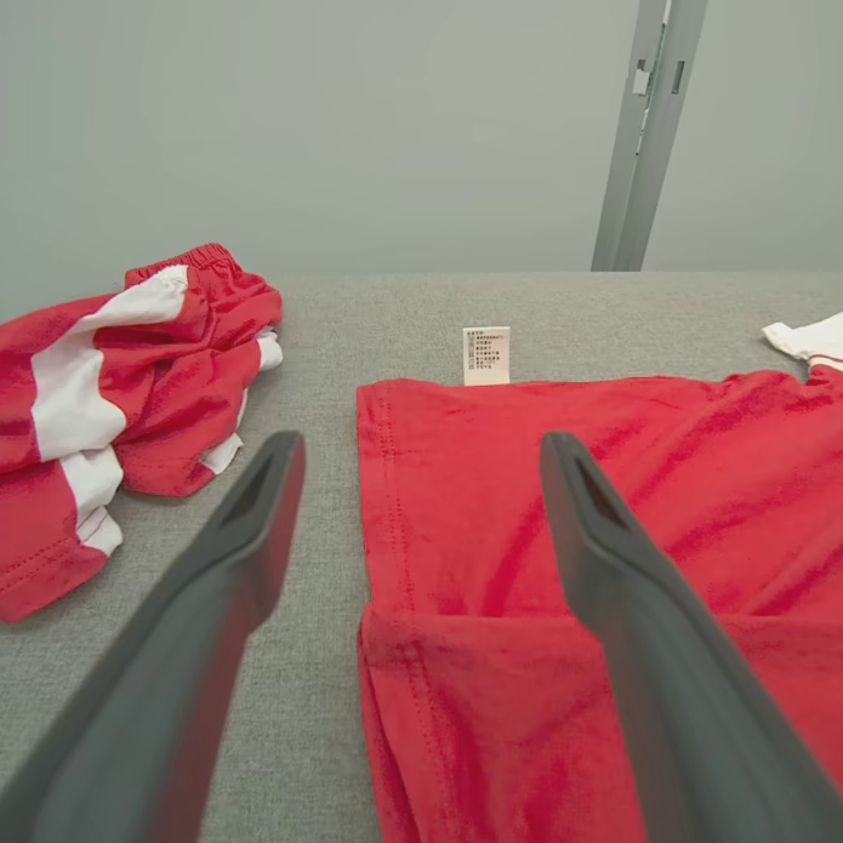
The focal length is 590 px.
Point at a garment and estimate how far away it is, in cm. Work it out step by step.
Position in the image: (90, 404)
Endpoints: (11, 322), (149, 492)
Size in the image = sqrt((149 - 11)**2 + (492 - 322)**2) = 219 px
Actual size ~ 10.0 cm
Distance = focal length * actual size / size in the image = 590 * 10.0 / 219 = 26.9 cm
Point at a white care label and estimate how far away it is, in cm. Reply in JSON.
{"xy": [484, 362], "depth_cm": 32.0}
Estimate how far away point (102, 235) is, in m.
0.754
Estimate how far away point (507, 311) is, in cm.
42.4
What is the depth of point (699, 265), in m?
0.822
